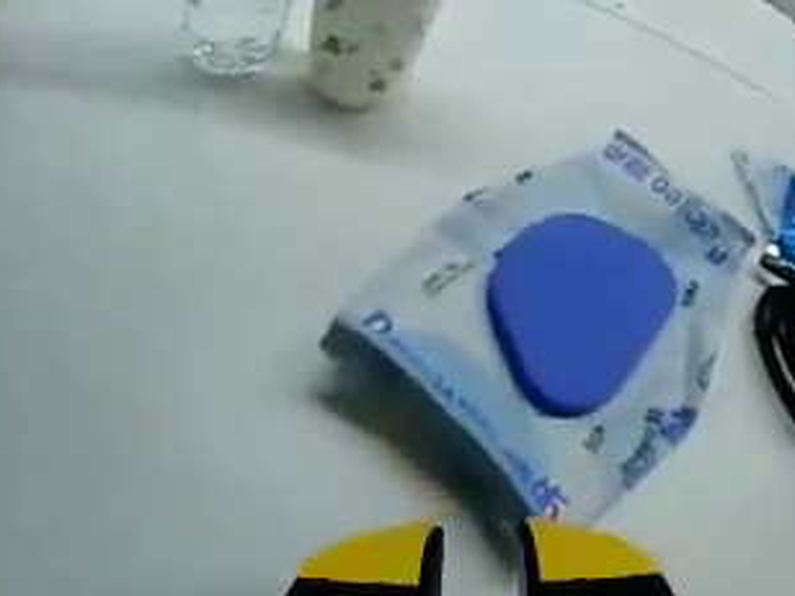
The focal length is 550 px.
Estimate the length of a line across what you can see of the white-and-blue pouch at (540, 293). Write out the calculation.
Physical size ≈ 13.4 cm
Edge pixels: (452, 209), (685, 432)
Size in pixels = √((685 - 452)² + (432 - 209)²) = 323 px
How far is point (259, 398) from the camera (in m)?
0.167
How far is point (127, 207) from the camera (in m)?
0.186
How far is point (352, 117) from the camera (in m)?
0.259
